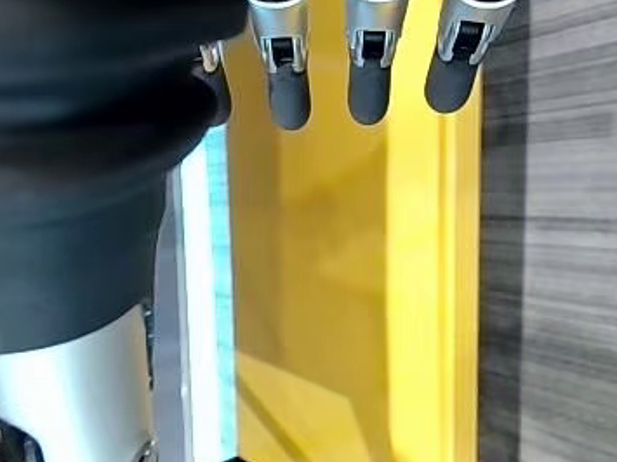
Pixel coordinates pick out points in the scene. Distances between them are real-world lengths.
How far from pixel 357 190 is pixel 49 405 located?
0.55 metres

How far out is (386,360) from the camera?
1.975 feet

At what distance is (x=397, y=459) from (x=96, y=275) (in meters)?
0.60

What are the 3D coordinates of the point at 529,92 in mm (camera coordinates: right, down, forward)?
(256, -161, 615)

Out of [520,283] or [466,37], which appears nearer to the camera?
[466,37]

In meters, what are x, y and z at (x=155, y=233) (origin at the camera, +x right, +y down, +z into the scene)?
(-0.020, 0.000, 0.074)

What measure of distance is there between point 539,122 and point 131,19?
0.64 metres

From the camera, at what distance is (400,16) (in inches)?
6.17

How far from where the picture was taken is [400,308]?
22.58 inches

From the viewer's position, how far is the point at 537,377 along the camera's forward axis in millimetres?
653

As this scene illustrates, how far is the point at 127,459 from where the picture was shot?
0.08 metres

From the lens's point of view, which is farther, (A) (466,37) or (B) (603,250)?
(B) (603,250)

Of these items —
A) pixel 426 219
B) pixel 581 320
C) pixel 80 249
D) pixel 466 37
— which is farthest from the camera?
pixel 581 320

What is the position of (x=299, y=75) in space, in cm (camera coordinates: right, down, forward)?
(-0.3, -5.0, 17.4)

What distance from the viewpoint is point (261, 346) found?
2.648 feet

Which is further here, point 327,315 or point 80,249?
point 327,315

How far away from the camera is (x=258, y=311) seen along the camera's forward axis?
0.81 meters

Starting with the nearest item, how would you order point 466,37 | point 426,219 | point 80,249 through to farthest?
point 80,249 < point 466,37 < point 426,219

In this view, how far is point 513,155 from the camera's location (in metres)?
0.64

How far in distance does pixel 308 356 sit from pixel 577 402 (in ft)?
1.06

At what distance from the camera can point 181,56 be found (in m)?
0.06

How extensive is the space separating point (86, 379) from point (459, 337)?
0.49 metres

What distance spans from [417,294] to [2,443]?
0.50 meters
